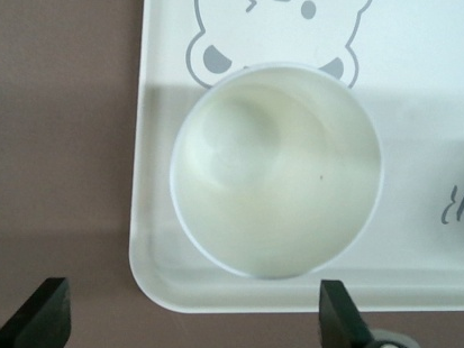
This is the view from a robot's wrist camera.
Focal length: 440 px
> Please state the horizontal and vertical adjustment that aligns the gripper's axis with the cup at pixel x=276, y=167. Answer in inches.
Right by 1.6 inches; up by 1.6 inches.
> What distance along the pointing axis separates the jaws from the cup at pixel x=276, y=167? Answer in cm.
Approximately 7.4 centimeters.
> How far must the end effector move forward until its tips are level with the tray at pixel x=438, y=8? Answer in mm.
Approximately 88 millimeters.
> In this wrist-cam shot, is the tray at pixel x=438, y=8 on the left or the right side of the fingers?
Right.
